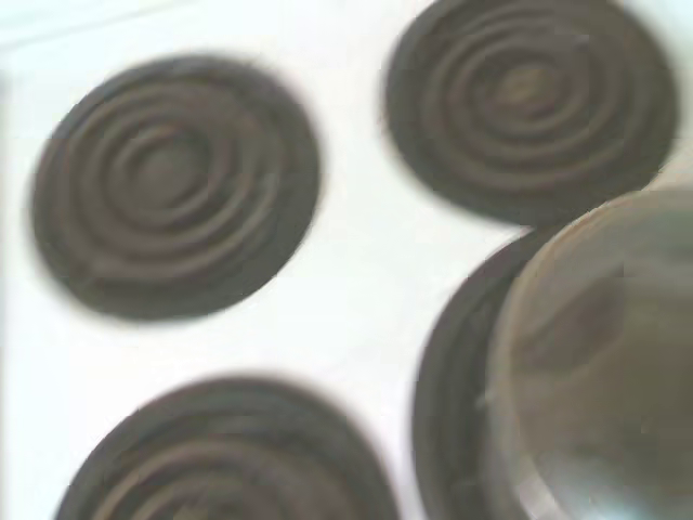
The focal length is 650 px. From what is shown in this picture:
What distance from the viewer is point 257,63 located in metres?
0.45

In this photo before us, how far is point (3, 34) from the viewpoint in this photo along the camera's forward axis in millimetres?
470

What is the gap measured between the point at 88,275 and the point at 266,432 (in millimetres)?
150

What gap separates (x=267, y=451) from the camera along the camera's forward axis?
357 mm

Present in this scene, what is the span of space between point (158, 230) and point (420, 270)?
16.6 centimetres

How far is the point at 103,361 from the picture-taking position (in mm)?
386

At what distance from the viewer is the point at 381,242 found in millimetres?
405

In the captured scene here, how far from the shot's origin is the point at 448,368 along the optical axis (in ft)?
1.22

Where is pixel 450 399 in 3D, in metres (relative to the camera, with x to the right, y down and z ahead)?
(0.054, 0.076, 0.365)

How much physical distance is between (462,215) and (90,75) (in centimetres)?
27.4

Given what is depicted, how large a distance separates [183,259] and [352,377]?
128mm

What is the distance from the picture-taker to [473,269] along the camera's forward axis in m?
0.40

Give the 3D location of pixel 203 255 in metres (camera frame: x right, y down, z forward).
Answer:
(-0.095, -0.005, 0.403)

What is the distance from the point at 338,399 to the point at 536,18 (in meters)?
0.29

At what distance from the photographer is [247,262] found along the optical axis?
0.40 metres

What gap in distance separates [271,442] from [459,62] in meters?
0.28

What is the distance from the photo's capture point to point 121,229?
40.9 centimetres

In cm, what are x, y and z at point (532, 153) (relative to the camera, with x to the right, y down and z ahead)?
(11.3, -7.1, 41.6)
